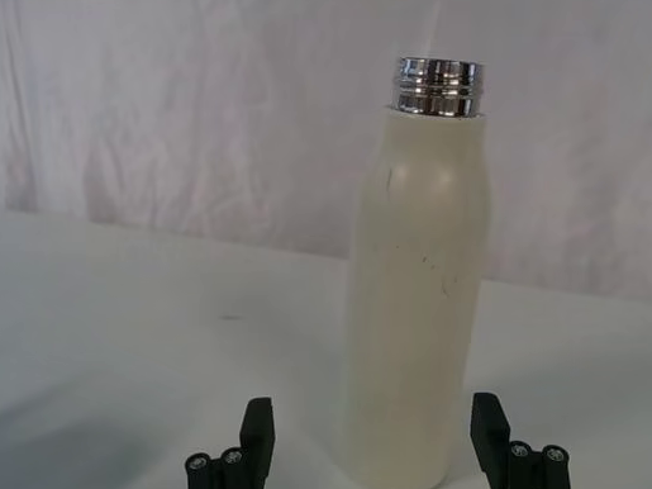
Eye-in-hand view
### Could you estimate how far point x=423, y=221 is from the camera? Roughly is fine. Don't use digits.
Twenty-three centimetres.

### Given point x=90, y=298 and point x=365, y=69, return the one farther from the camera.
Point x=365, y=69.

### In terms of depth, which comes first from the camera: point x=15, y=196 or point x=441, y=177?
Point x=441, y=177.

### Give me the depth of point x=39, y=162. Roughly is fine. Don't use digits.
Seventy-two centimetres.

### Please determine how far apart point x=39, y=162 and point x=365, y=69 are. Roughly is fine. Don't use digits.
Forty-nine centimetres.

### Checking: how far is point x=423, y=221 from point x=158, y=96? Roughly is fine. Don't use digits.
Fifty-one centimetres.

